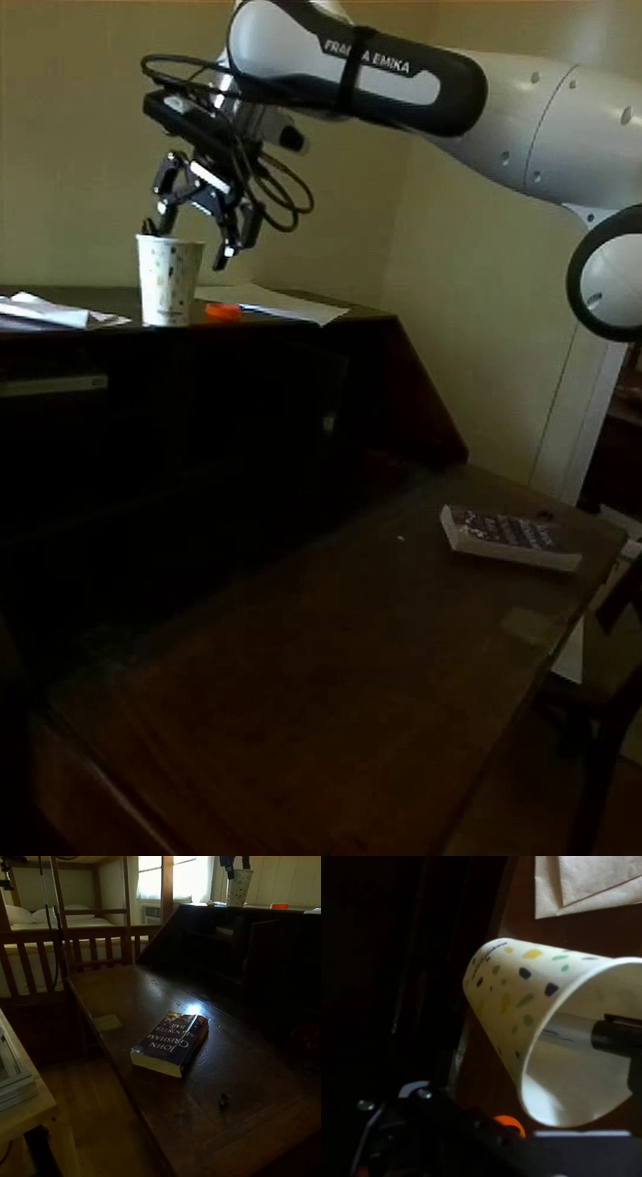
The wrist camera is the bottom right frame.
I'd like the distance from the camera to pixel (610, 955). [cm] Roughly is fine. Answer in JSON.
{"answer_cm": 28}

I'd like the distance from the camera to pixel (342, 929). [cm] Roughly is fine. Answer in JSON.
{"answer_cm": 42}

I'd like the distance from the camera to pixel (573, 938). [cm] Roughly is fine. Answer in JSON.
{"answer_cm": 26}

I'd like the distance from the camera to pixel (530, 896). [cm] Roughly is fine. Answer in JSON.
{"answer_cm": 23}

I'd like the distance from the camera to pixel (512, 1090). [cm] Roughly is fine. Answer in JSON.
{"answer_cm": 29}

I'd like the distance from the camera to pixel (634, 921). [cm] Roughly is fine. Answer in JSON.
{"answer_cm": 27}

